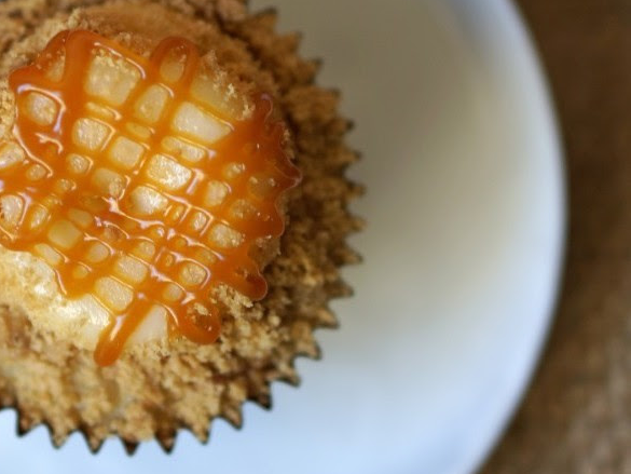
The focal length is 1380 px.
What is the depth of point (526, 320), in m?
0.237
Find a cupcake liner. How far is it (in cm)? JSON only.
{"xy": [9, 401], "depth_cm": 19.8}
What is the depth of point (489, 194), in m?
0.244
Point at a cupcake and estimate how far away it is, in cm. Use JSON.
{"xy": [121, 201], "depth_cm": 18.0}
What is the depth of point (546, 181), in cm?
23.9
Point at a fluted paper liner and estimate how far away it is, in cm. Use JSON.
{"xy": [329, 286], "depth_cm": 20.4}
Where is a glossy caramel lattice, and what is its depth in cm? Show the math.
Location: (134, 181)
Opposite edges: (11, 87), (263, 279)
Size in the image = sqrt((263 - 11)**2 + (279 - 87)**2) = 317 px
Physical size ~ 4.1 cm
Distance = focal length * physical size / size in the image = 1380 * 4.1 / 317 = 17.8 cm
